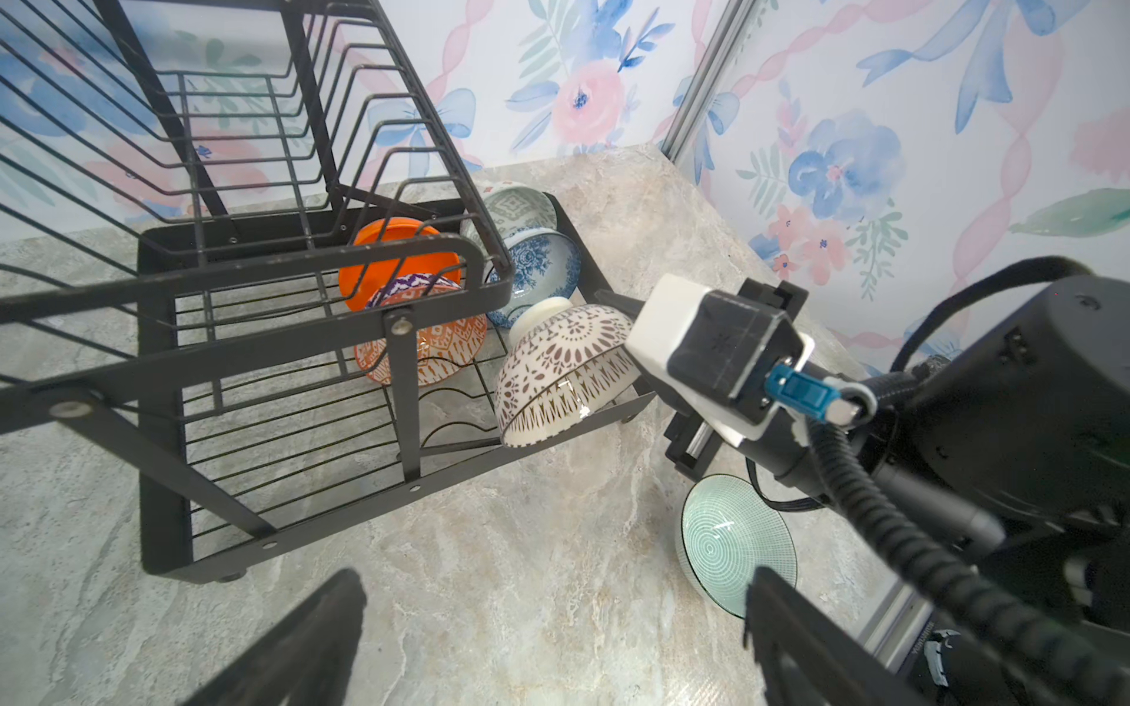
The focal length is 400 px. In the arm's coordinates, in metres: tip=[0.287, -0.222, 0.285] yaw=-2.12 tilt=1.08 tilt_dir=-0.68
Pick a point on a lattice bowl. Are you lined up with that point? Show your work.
Lattice bowl: pixel (563, 372)
Going straight down, the gripper lands at: (469, 633)
Offset right in the picture ≈ 0.021 m
Offset up in the picture ≈ 0.098 m
Picture right, in the arm's axes = (cos(yaw), sin(yaw)) = (cos(-2.12), sin(-2.12)) = (-0.522, -0.853)
Picture up, in the arm's axes = (-sin(yaw), cos(yaw)) = (0.853, -0.522)
Move = offset right · picture right + offset up · picture up = 0.021 · (-0.522, -0.853) + 0.098 · (0.853, -0.522) = (0.073, -0.069) m
Goal = tip + move = (0.287, -0.222) + (0.073, -0.069) = (0.360, -0.291) m
Distance to move = √(0.073² + (-0.069)²) = 0.100 m
Lined up (within 0.02 m)? 0.100 ≥ 0.02, so no
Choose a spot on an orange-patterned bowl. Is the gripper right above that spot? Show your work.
Orange-patterned bowl: pixel (439, 348)
Going straight down, the gripper lands at: (469, 633)
Offset right in the picture ≈ -0.059 m
Offset up in the picture ≈ 0.231 m
Picture right, in the arm's axes = (cos(yaw), sin(yaw)) = (cos(-2.12), sin(-2.12)) = (-0.522, -0.853)
Picture up, in the arm's axes = (-sin(yaw), cos(yaw)) = (0.853, -0.522)
Move = offset right · picture right + offset up · picture up = -0.059 · (-0.522, -0.853) + 0.231 · (0.853, -0.522) = (0.228, -0.070) m
Goal = tip + move = (0.287, -0.222) + (0.228, -0.070) = (0.515, -0.292) m
Distance to move = √(0.228² + (-0.070)²) = 0.239 m
Lined up (within 0.02 m)? 0.239 ≥ 0.02, so no
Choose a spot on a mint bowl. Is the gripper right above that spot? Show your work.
Mint bowl: pixel (728, 545)
Going straight down, the gripper lands at: (469, 633)
Offset right in the picture ≈ 0.245 m
Offset up in the picture ≈ 0.068 m
Picture right, in the arm's axes = (cos(yaw), sin(yaw)) = (cos(-2.12), sin(-2.12)) = (-0.522, -0.853)
Picture up, in the arm's axes = (-sin(yaw), cos(yaw)) = (0.853, -0.522)
Move = offset right · picture right + offset up · picture up = 0.245 · (-0.522, -0.853) + 0.068 · (0.853, -0.522) = (-0.070, -0.244) m
Goal = tip + move = (0.287, -0.222) + (-0.070, -0.244) = (0.217, -0.466) m
Distance to move = √((-0.070)² + (-0.244)²) = 0.254 m
Lined up (within 0.02 m)? 0.254 ≥ 0.02, so no
